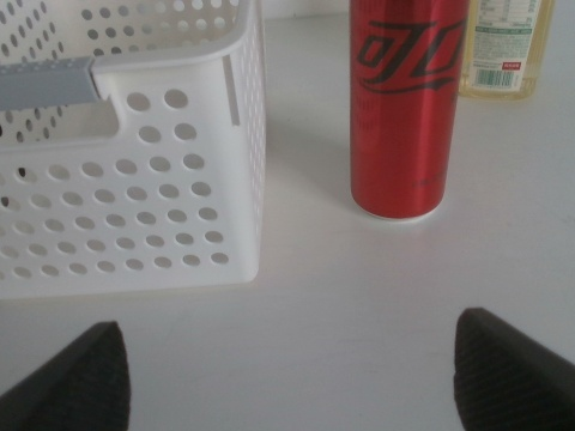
Q1. What horizontal-and-vertical displacement aligns the gripper with the can? Give it in metres. Leave out the unit. Use signs: + is right and up.
A1. 0.06, 0.03

Q2. Is the fingertip distance to the dustbin shorter than 0.065 m? Answer yes or no.
A2. No.

Q3. How far must the fingertips go to be at the grey-lined slot handle? Give it in metres. Leave out the unit.
A3. 0.16

Q4. Is the gripper going to be short of the can even after moving 0.38 m in the direction it points? Answer yes or no.
A4. No.

